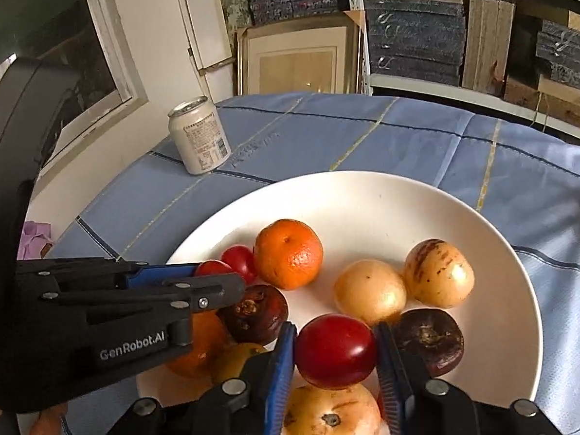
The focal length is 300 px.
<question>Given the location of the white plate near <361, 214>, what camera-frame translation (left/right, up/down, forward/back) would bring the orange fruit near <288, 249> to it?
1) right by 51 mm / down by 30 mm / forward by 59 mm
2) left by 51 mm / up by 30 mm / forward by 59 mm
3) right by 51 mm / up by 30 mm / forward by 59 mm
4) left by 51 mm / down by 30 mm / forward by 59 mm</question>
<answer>3)</answer>
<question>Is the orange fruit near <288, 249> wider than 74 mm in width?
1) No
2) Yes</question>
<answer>1)</answer>
